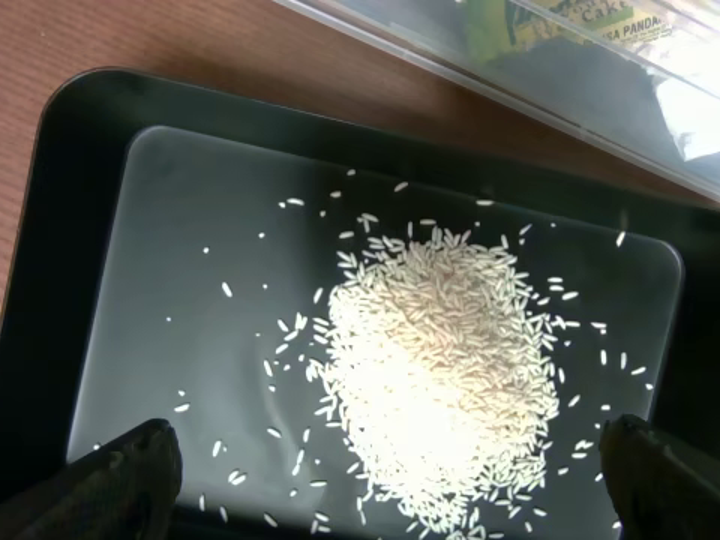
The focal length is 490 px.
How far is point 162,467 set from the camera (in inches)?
3.68

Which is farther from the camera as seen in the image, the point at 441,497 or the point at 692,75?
the point at 441,497

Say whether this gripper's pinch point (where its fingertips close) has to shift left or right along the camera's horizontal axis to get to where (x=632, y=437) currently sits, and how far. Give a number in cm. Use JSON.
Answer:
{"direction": "right", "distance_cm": 4.1}

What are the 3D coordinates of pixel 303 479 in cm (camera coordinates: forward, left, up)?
(21.4, 2.4, -9.2)

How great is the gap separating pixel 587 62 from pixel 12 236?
24.8 centimetres

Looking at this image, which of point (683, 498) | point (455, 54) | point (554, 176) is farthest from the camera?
point (455, 54)

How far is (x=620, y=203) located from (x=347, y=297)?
4.63 inches

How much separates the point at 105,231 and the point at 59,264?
0.083ft

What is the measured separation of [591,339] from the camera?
210 millimetres

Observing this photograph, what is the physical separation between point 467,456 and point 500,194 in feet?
0.38

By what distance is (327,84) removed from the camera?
0.21 meters

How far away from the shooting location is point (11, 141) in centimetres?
21.4

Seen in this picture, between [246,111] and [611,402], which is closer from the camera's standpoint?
[246,111]

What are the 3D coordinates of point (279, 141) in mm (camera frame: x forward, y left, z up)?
(200, 32, 52)

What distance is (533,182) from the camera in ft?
0.62

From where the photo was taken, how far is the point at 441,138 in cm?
20.9

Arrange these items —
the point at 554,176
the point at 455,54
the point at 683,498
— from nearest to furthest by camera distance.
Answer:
the point at 683,498
the point at 554,176
the point at 455,54

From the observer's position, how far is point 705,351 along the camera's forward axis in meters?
0.19

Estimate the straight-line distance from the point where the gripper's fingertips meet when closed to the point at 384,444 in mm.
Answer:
126

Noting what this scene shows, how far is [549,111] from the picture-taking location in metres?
0.21

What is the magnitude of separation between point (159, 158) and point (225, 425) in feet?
0.39

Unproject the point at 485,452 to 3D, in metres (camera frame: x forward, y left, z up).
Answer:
(0.212, -0.056, -0.081)

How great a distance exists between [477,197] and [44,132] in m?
0.16

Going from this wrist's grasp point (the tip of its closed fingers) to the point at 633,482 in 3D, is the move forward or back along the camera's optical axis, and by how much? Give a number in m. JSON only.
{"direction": "back", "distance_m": 0.020}

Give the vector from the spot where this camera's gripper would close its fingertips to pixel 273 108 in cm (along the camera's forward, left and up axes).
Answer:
(7.7, 3.4, 9.0)

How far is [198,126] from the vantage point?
203 millimetres

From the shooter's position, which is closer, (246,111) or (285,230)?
(246,111)
